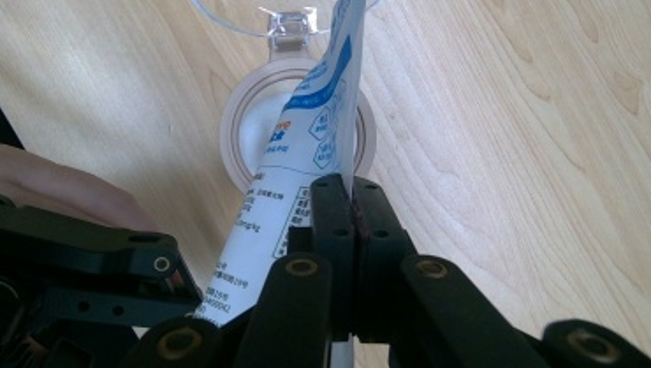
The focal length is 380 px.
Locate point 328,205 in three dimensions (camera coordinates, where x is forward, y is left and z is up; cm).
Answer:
(9.8, -0.1, -0.5)

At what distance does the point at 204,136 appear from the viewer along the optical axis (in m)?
0.274

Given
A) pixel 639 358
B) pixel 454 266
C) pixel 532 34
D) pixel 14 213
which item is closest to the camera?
pixel 639 358

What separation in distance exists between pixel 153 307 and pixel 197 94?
0.611 feet

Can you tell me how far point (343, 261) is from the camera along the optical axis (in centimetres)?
8.1

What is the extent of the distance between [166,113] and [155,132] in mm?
16

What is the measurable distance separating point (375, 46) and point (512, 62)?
0.359ft

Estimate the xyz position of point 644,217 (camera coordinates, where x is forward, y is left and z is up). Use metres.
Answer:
(0.321, -0.262, -0.028)

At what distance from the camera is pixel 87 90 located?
0.263 metres

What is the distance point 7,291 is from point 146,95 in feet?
0.631

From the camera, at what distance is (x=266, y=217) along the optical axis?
143mm

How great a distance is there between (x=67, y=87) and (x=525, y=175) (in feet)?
1.136

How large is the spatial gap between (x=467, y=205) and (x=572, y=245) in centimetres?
9.6

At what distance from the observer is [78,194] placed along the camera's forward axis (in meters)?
0.154

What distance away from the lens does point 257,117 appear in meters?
0.192

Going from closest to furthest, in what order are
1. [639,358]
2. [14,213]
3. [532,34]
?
[639,358]
[14,213]
[532,34]

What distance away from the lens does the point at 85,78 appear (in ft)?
0.862

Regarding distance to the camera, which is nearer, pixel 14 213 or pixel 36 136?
pixel 14 213

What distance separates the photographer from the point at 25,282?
108 mm

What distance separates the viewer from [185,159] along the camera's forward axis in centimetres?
27.2

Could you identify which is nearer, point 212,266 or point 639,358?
point 639,358

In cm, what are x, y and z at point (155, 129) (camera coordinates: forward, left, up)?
(26.9, 12.1, 3.9)
